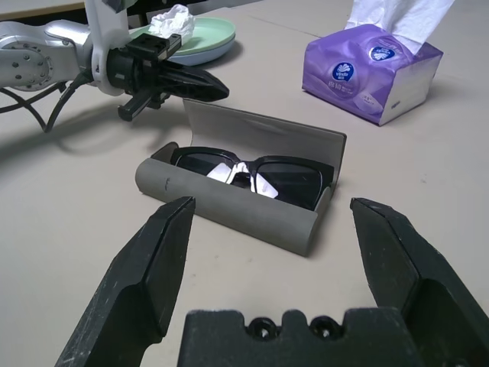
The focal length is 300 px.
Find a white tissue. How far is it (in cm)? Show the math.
Pixel: (177, 21)
Endpoints: (156, 16), (194, 28)
Span in pixels = √((194 − 156)² + (28 − 16)²) = 40 px
Real span ≈ 6.6 cm
Distance = focal length × real span ÷ span in pixels = 300 × 6.6 ÷ 40 = 49.5 cm
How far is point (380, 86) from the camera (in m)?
0.308
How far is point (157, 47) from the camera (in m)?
0.282
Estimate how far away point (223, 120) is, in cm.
28.4
